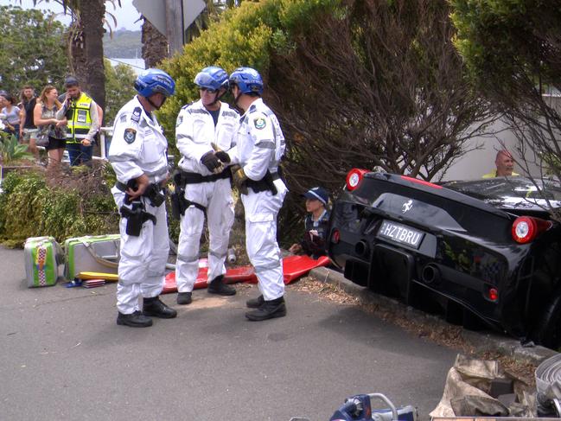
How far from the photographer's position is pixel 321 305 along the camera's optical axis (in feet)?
23.0

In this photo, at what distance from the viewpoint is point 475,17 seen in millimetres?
4445

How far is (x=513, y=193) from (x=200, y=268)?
3.48 metres

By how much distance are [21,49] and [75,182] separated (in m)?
35.3

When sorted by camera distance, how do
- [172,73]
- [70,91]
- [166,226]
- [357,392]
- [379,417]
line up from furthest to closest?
1. [70,91]
2. [172,73]
3. [166,226]
4. [357,392]
5. [379,417]

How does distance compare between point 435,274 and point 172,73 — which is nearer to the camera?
point 435,274

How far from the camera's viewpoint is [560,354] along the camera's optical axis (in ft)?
14.4

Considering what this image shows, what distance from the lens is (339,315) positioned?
21.9 ft

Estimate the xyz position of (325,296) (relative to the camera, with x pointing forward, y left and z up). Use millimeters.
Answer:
(7234, -401, -771)

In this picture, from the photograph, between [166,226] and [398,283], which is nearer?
[398,283]

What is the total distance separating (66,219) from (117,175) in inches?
129

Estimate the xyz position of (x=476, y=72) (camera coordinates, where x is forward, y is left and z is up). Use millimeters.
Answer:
(4762, -1151, 811)

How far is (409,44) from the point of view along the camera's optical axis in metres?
8.15

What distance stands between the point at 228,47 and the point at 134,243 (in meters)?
2.60

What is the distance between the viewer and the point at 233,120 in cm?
724

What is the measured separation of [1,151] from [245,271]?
6503 mm

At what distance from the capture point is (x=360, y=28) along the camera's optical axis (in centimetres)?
827

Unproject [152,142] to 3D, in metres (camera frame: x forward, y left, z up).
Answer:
(6.64, 1.05, 0.56)

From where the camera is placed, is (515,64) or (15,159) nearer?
(515,64)

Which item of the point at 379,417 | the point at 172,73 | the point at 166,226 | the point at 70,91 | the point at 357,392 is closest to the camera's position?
the point at 379,417

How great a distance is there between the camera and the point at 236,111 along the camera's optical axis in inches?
315

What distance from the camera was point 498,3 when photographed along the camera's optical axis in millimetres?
4250

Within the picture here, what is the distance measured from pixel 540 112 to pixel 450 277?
50.6 inches
